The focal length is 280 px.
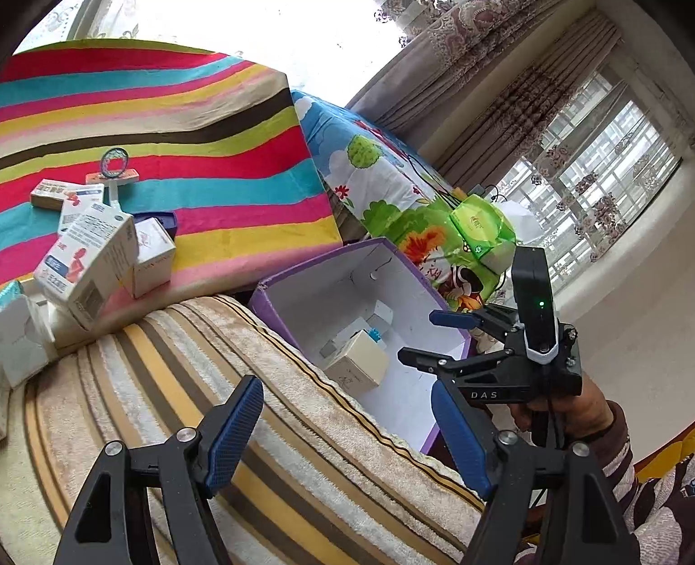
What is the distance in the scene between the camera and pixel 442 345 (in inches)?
19.14

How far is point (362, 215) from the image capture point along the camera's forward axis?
584mm

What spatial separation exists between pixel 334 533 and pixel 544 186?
5.603ft

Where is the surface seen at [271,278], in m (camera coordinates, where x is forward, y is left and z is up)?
(0.267, 0.074, 0.004)

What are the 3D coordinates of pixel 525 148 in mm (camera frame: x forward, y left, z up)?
(1074, -883, 689)

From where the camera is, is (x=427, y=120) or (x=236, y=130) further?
(x=427, y=120)

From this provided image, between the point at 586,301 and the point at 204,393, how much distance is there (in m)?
1.565

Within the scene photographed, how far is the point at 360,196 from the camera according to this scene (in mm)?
575

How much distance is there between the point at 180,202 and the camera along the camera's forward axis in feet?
0.896

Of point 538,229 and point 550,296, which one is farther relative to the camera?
point 538,229

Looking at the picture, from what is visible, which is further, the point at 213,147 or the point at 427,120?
the point at 427,120

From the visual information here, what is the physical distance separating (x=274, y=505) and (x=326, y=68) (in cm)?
97.0

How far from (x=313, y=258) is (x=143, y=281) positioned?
0.192m

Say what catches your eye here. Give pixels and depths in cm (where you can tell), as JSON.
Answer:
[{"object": "box", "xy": [332, 267]}, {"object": "rainbow-striped cloth", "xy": [169, 141], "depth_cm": 33.3}, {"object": "striped cushion", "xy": [305, 444], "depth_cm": 11.7}, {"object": "green pack", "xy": [479, 227], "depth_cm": 47.5}]

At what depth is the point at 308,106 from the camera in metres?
0.584

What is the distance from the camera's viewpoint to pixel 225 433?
72 millimetres

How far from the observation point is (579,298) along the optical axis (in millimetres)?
1090

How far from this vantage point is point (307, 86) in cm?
69.1
